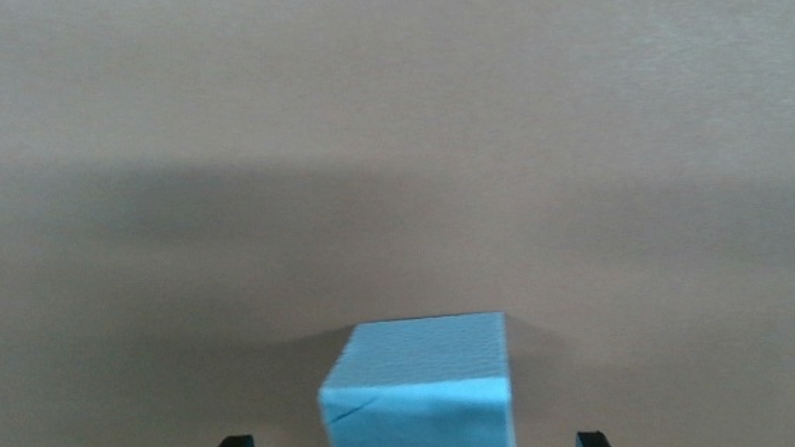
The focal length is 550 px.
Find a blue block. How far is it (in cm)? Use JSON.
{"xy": [416, 392], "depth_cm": 16.0}
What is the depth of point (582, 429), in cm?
22.7
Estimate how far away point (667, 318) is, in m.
0.215
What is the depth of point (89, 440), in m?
0.238
